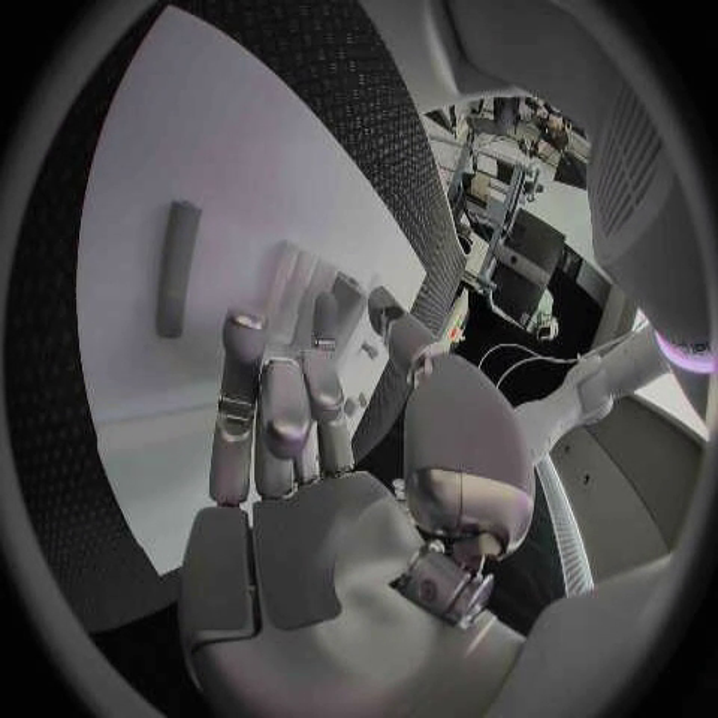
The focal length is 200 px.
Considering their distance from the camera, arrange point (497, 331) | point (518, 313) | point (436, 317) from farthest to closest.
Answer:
point (497, 331)
point (518, 313)
point (436, 317)

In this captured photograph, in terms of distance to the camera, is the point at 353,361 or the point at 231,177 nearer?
the point at 231,177

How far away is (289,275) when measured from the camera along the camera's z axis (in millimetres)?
128

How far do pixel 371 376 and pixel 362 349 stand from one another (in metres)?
0.09

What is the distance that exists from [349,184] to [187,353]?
5.62 inches

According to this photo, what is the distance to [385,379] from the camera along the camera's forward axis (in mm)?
416

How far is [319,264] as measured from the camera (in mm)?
143

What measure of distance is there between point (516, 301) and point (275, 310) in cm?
133.0

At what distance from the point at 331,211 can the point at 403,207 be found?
108mm

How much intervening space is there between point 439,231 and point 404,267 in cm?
12.1

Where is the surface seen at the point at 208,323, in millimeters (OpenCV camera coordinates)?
(-84, -16, 97)

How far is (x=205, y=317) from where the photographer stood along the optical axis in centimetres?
9.4

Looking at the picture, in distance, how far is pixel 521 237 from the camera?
2.801 feet

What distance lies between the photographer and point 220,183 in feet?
0.23

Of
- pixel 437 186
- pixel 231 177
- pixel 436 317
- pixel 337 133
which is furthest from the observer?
pixel 436 317

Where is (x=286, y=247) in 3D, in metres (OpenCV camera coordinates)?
(-0.043, -0.056, 0.116)

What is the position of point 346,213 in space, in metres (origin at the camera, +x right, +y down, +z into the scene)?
(-0.006, -0.090, 0.139)

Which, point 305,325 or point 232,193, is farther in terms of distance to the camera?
point 305,325

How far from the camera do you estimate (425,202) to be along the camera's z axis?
8.89 inches

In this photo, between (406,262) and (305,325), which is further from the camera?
(406,262)

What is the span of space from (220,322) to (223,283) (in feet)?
0.07

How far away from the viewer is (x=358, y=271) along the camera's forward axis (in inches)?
7.18

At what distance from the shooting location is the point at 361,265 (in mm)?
181
